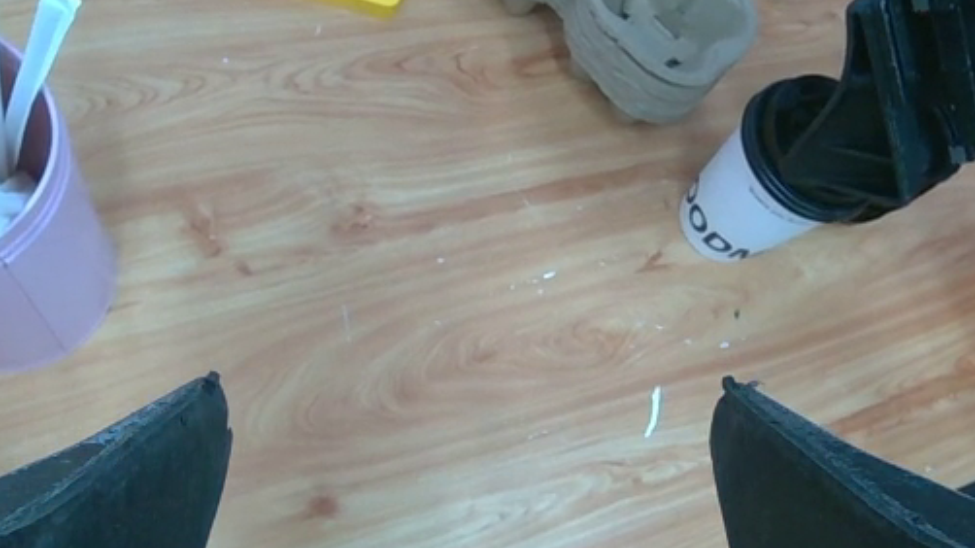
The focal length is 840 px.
In this image, the white cup sits on the gripper's right.
